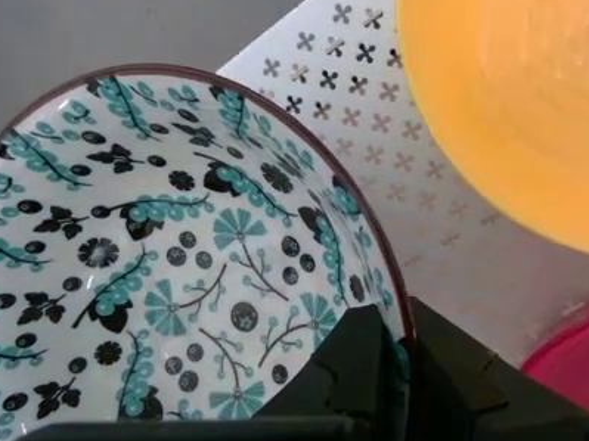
Estimate the distance from the camera to the patterned bowl seen at (157, 278). Give it in cm. Reply in plain English. -> Measured from the camera, the patterned bowl seen at (157, 278) is 15.3 centimeters away.
Which of the point at (93, 313) and the point at (515, 123) is at the front, depth-wise? Reply in plain English. -> Of the point at (93, 313) and the point at (515, 123), the shallower in depth is the point at (515, 123).
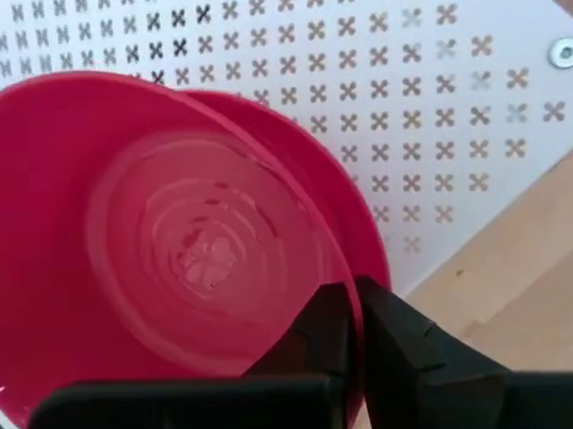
Estimate the distance from the camera to the point at (214, 66). Give it in cm. Reply in plain English. -> Measured from the camera, the point at (214, 66) is 15.8 centimeters away.
Which of the point at (351, 329) and the point at (501, 162) is at the front, depth-wise? Reply in plain English. -> Of the point at (351, 329) and the point at (501, 162), the shallower in depth is the point at (351, 329).
